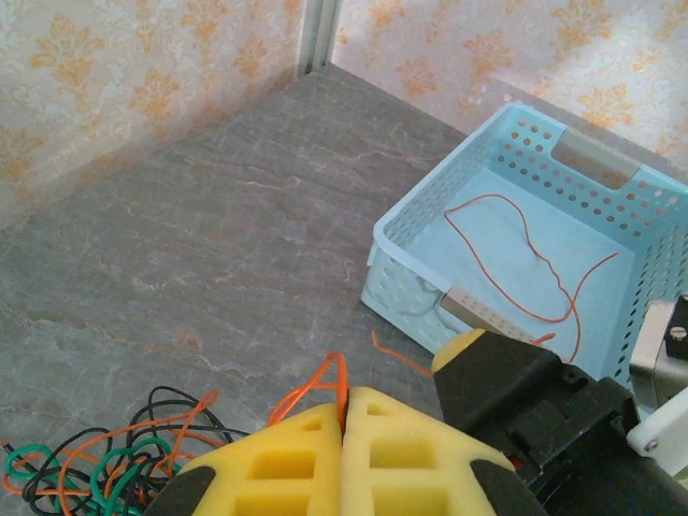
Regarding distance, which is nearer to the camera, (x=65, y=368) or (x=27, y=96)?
(x=65, y=368)

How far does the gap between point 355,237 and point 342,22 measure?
341 millimetres

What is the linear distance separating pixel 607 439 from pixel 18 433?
0.296 metres

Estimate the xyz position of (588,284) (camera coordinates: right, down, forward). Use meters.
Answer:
(0.243, 0.025, 0.408)

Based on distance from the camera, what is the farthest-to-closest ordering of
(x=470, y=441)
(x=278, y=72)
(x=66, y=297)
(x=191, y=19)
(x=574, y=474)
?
1. (x=278, y=72)
2. (x=191, y=19)
3. (x=66, y=297)
4. (x=574, y=474)
5. (x=470, y=441)

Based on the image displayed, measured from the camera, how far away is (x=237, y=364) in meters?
0.292

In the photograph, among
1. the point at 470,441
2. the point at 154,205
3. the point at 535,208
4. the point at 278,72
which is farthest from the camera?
the point at 278,72

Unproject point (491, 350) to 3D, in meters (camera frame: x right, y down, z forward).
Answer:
(0.074, 0.044, 0.203)

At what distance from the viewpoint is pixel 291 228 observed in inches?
15.06

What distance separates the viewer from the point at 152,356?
11.16 inches

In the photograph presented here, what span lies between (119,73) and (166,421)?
0.985 feet

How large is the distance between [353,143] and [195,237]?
22.1 centimetres

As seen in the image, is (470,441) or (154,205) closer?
(470,441)

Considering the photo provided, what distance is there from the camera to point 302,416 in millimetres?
78

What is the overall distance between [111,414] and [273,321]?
0.119m

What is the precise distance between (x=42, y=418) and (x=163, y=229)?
0.531ft

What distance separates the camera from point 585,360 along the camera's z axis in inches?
13.72

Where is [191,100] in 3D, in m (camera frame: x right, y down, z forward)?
(-0.161, -0.174, 0.461)

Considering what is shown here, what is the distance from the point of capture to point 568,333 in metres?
0.364

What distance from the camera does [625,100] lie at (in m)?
0.439

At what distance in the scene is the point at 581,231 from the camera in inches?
18.03

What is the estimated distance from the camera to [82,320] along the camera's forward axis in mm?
289

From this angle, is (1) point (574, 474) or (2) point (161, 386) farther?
(2) point (161, 386)
